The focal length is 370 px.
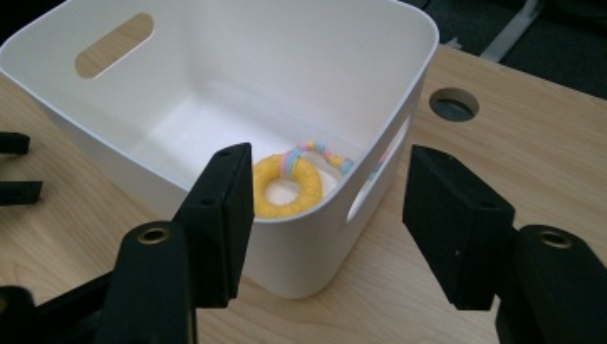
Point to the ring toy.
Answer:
[285,180]

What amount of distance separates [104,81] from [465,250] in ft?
1.095

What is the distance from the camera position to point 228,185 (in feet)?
0.270

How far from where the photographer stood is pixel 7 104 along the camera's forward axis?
0.428 meters

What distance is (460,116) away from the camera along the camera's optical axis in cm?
38.4

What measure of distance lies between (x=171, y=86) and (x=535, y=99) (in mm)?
379

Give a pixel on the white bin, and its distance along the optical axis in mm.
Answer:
[153,61], 348 mm

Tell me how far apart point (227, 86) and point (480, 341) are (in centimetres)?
33.1

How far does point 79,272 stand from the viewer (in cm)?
30.3

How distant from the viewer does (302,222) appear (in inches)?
6.19

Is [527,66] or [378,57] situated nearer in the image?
[378,57]

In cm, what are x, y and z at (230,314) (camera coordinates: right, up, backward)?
(-5.5, -10.7, -27.6)

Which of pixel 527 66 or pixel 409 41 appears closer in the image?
pixel 409 41

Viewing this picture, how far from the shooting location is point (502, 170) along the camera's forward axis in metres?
0.330

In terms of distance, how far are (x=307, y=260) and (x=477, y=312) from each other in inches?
5.80

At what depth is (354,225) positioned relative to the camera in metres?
0.242

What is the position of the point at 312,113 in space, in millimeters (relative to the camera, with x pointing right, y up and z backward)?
(9, 58, -361)

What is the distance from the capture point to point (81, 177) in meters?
0.359
